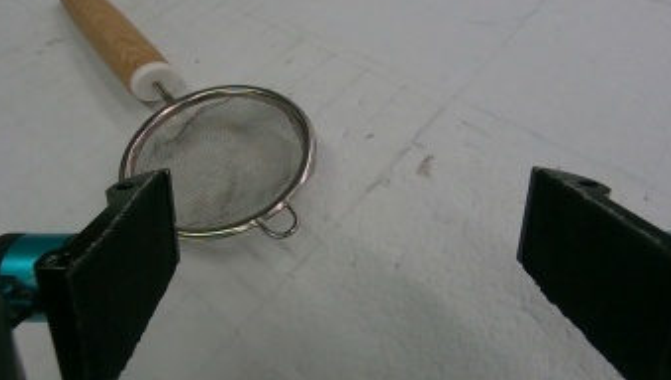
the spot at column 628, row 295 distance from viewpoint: 3.0 inches
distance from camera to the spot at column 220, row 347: 4.8 inches
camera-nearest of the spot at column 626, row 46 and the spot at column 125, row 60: The spot at column 125, row 60
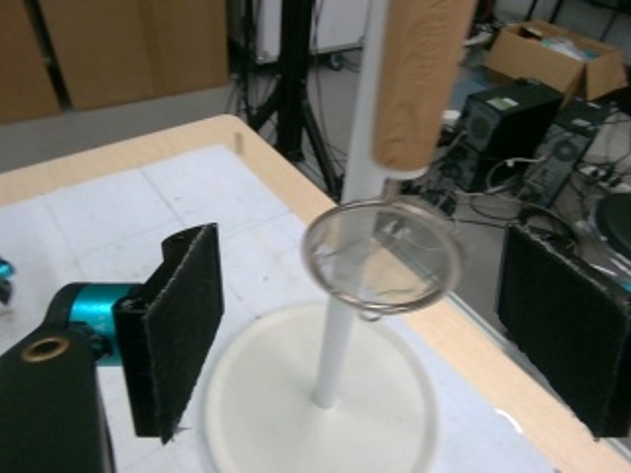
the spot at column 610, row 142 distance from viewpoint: 87.2 inches
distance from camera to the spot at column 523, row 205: 66.4 inches
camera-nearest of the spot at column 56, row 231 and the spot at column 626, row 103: The spot at column 56, row 231
